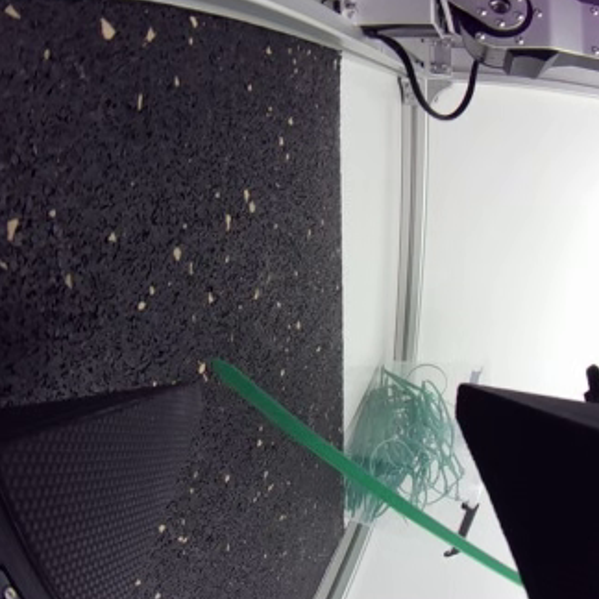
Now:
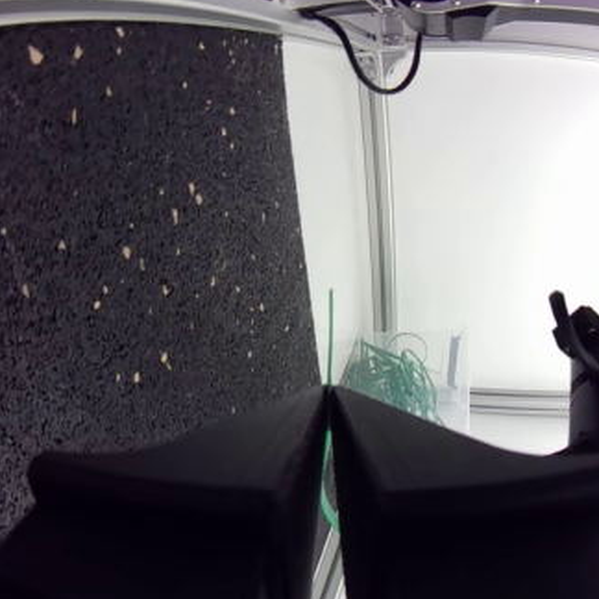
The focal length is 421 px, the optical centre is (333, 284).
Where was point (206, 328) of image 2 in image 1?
[245, 341]
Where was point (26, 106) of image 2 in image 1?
[92, 82]
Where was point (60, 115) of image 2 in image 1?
[125, 98]
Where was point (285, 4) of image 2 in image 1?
[351, 19]
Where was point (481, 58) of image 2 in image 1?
[530, 94]
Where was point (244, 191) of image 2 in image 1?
[295, 205]
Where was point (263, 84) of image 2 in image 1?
[320, 98]
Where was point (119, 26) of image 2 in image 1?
[193, 16]
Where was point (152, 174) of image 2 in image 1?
[210, 175]
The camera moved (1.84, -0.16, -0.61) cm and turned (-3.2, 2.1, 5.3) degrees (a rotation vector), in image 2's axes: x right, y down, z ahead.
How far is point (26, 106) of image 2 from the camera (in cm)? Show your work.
In image 1: (92, 82)
Lens distortion: too large to triangulate
Depth by eye ≈ 10.4 cm
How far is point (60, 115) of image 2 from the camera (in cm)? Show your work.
In image 1: (125, 98)
Lens distortion: too large to triangulate
Depth by eye ≈ 11.9 cm
